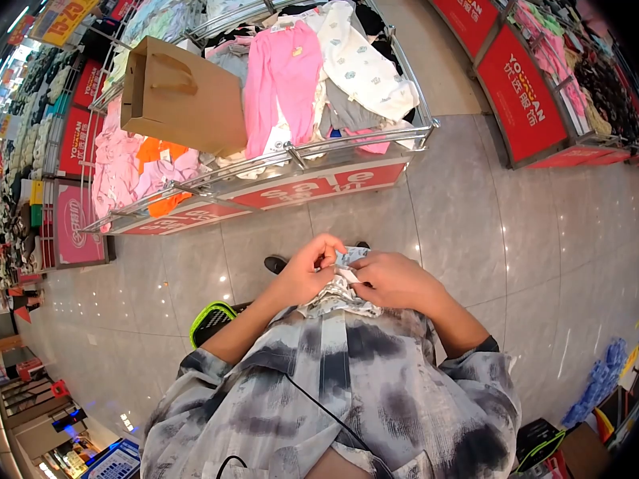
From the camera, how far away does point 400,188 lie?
129.6 centimetres

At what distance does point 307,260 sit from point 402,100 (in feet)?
1.688

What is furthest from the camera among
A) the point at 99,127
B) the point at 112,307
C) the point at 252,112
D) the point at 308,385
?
the point at 112,307

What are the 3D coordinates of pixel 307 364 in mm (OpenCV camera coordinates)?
(-12, 144, 256)

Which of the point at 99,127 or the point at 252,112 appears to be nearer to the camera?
the point at 252,112

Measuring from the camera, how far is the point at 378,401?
0.652ft

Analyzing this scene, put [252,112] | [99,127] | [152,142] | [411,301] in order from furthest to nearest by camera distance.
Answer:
[99,127] → [152,142] → [252,112] → [411,301]

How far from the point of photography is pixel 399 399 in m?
0.200

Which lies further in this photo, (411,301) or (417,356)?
(411,301)

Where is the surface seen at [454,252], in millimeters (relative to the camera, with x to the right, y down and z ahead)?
(799, 71, 1291)

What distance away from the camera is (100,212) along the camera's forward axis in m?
0.829

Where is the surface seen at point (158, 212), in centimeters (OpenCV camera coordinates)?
(-60.9, -10.8, 78.5)

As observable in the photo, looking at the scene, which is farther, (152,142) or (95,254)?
(95,254)

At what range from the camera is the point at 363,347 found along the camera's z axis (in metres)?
0.280

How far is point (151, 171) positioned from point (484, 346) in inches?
44.00

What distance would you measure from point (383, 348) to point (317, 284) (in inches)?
5.12

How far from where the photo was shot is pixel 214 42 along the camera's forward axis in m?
0.704

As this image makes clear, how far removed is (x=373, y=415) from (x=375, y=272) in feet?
0.628

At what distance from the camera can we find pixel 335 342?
0.952ft

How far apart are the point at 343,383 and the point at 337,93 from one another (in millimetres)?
693

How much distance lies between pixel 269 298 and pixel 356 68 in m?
0.672

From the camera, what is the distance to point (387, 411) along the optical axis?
0.612 feet

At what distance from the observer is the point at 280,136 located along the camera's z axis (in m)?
0.669
